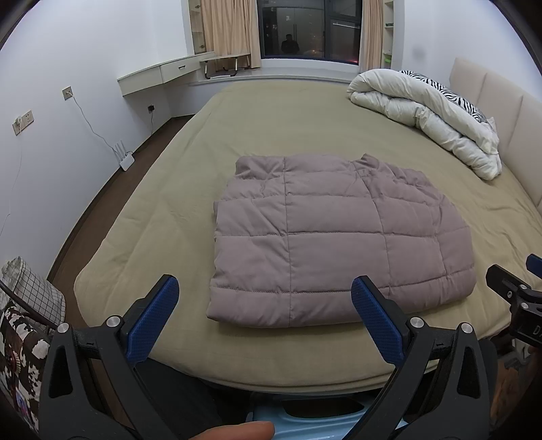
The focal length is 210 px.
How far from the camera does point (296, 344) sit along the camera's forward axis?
209 millimetres

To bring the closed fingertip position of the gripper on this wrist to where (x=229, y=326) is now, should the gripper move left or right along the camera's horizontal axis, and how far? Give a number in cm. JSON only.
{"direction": "left", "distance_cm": 4.8}

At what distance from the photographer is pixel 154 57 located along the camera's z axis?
1397 millimetres

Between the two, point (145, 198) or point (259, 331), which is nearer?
point (259, 331)

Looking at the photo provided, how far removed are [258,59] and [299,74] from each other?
88.2 cm

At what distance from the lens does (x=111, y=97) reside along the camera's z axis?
1.195 meters

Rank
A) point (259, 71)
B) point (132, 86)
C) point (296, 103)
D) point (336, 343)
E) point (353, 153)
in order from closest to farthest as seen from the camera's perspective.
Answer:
1. point (336, 343)
2. point (353, 153)
3. point (296, 103)
4. point (132, 86)
5. point (259, 71)

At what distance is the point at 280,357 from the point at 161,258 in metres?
0.234

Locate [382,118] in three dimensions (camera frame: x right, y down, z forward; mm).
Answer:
(534, -467, 777)

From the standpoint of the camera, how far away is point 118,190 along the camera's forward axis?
151.4 centimetres

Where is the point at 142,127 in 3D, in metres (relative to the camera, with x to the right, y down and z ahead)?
(-1.315, -0.975, 1.761)

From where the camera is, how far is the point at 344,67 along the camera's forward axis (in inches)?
94.51

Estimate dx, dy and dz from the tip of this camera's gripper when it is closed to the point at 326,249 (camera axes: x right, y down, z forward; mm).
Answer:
(70, 1, 109)

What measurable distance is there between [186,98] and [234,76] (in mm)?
627

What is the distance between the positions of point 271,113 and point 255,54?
7.723 ft

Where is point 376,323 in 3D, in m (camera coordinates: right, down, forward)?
(0.051, 0.048, 0.079)

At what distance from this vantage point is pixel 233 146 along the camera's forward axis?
0.556 m

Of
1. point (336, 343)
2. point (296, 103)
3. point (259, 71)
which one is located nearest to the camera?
point (336, 343)

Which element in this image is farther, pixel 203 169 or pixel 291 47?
pixel 291 47

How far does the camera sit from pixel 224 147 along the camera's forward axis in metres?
0.553

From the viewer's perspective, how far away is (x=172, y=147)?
1.865ft

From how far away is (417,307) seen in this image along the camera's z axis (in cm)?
20.5

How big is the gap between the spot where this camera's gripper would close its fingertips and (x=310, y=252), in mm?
119

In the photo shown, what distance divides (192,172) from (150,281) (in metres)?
0.285

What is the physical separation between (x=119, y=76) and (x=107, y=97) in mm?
263

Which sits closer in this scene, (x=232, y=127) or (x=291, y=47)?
(x=232, y=127)

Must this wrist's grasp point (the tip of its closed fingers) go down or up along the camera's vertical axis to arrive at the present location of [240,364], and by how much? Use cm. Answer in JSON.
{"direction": "down", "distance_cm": 13.2}
